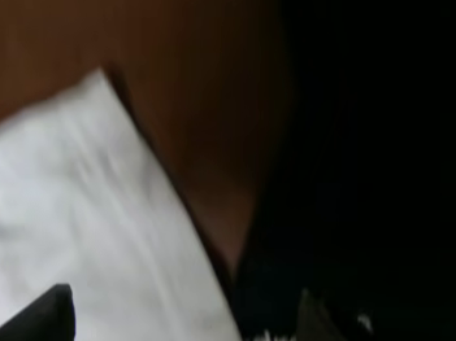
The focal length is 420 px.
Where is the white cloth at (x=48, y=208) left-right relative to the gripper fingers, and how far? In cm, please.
Left by 5.1 cm.
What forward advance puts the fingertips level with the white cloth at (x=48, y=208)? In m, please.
~0.063 m.
